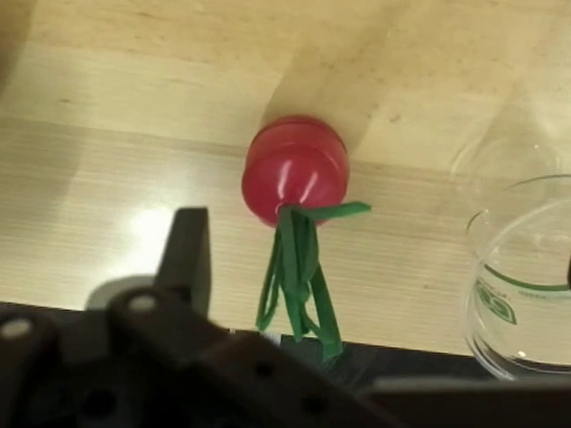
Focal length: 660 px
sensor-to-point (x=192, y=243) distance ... 139 millimeters.
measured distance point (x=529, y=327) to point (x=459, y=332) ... 41 millimeters.
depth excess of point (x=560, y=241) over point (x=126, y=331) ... 253 millimeters.
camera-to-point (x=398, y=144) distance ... 338 millimeters.
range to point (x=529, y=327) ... 392 millimeters.
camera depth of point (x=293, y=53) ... 317 millimeters.
